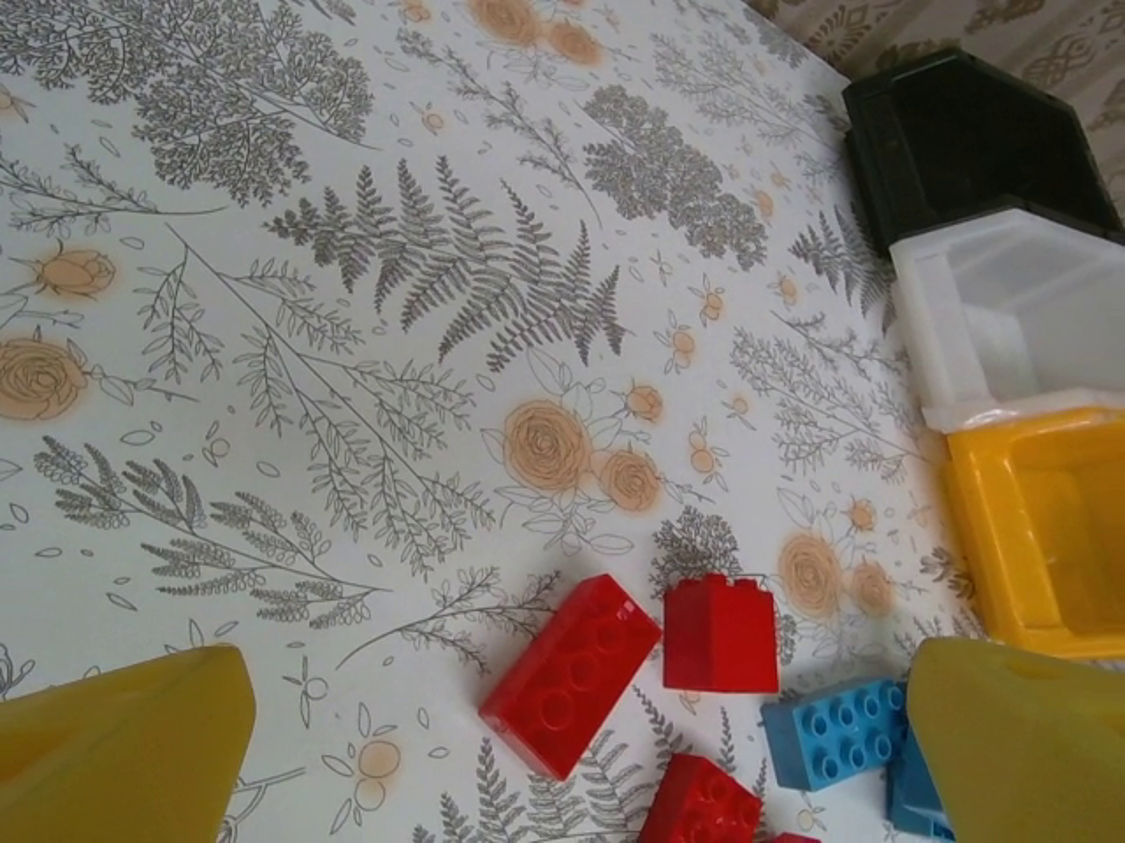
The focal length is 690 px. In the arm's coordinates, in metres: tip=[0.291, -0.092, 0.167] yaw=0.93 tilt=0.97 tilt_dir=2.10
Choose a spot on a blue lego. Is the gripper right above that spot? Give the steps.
Blue lego: pixel (837, 733)
Spot straight below the gripper: (347, 701)
Offset right in the image ≈ 0.195 m
Offset up in the image ≈ -0.013 m
Image right, in the arm's axes = (cos(yaw), sin(yaw)) = (cos(0.93), sin(0.93)) = (0.598, 0.802)
Image up, in the arm's axes = (-sin(yaw), cos(yaw)) = (-0.802, 0.598)
Move = offset right × image right + offset up × image up = 0.195 × (0.598, 0.802) + (-0.013) × (-0.802, 0.598) = (0.127, 0.149) m
New position = tip + move = (0.291, -0.092) + (0.127, 0.149) = (0.418, 0.057) m
Length of the move = √(0.127² + 0.149²) = 0.196 m
Lined up (within 0.02 m)? 0.196 ≥ 0.02, so no
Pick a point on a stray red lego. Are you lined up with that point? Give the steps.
Stray red lego: pixel (721, 631)
Spot straight below the gripper: (347, 701)
Offset right in the image ≈ 0.128 m
Offset up in the image ≈ 0.023 m
Image right, in the arm's axes = (cos(yaw), sin(yaw)) = (cos(0.93), sin(0.93)) = (0.598, 0.802)
Image up, in the arm's axes = (-sin(yaw), cos(yaw)) = (-0.802, 0.598)
Move = offset right × image right + offset up × image up = 0.128 × (0.598, 0.802) + 0.023 × (-0.802, 0.598) = (0.058, 0.116) m
New position = tip + move = (0.291, -0.092) + (0.058, 0.116) = (0.349, 0.024) m
Length of the move = √(0.058² + 0.116²) = 0.130 m
Lined up (within 0.02 m)? 0.130 ≥ 0.02, so no
